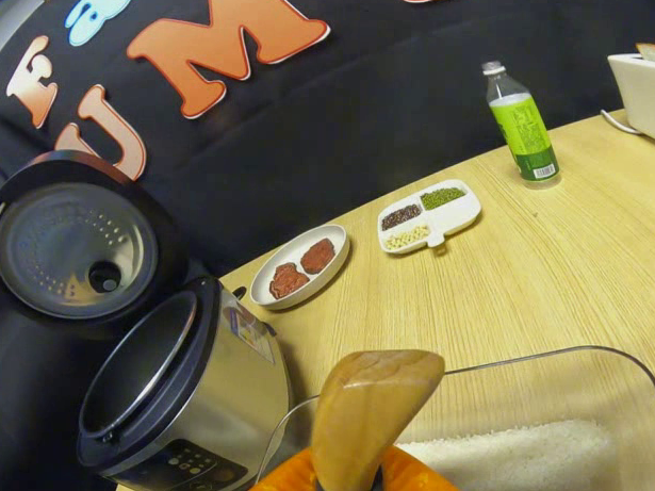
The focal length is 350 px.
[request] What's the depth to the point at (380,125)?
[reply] Around 624 millimeters.
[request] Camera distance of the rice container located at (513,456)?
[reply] 161 millimeters from the camera.
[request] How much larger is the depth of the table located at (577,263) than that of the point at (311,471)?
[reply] 176 millimeters more distance.
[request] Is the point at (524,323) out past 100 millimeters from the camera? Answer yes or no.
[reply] yes
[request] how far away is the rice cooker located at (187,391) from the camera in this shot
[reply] It's 200 millimeters away.
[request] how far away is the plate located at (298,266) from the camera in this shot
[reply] It's 619 millimeters away.
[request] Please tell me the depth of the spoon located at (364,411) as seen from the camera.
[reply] Roughly 82 millimeters.
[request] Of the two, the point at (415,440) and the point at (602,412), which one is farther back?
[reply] The point at (415,440) sits farther back.
